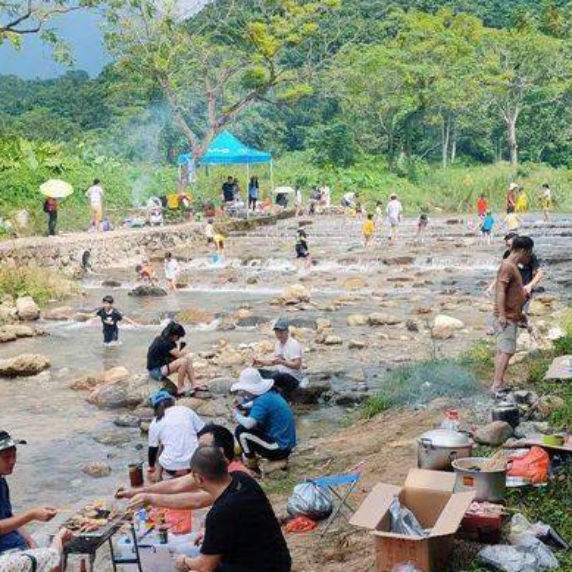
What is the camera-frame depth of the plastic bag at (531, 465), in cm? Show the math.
Edge pixels: (507, 465), (550, 465)
Actual size parallel to the image plane ≈ 30.8 cm
Size in the image = 550 − 507 = 43 px
Focal length ≈ 900 px
Distance = focal length × actual size / size in the image = 900 × 30.8 / 43 = 644.7 cm
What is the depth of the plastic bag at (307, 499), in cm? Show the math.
Edge pixels: (286, 505), (334, 505)
Actual size parallel to the image plane ≈ 37.5 cm
Size in the image = 334 − 286 = 48 px
Distance = focal length × actual size / size in the image = 900 × 37.5 / 48 = 703.1 cm
